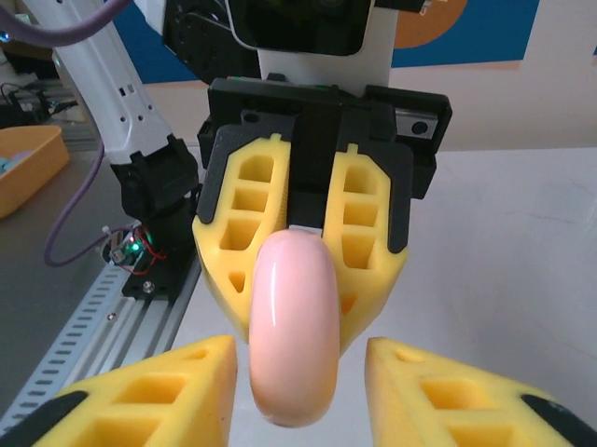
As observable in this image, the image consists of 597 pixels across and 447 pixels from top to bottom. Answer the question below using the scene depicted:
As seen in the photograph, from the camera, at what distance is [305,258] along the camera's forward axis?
3.34 inches

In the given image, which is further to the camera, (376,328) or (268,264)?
(376,328)

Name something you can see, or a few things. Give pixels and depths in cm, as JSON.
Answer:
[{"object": "case", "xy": [294, 326], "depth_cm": 7.7}]

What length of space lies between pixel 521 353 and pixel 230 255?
34.7 cm

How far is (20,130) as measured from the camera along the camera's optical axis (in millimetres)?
731

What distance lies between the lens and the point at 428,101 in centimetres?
14.1

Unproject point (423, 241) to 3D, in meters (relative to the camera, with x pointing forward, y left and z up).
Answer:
(0.469, -0.165, -0.025)

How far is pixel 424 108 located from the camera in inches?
5.60

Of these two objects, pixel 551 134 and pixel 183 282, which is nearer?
pixel 183 282

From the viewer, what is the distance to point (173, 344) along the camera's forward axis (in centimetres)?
38.4

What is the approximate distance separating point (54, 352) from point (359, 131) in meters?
0.421

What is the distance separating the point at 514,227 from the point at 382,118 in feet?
1.412

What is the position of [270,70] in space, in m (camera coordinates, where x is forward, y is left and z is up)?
(0.149, 0.010, 0.062)

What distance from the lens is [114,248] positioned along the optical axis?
0.483m

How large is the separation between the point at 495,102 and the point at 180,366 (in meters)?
0.741

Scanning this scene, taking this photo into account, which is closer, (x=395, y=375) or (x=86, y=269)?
(x=395, y=375)

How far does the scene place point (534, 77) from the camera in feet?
2.047

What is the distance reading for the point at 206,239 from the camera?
0.110m
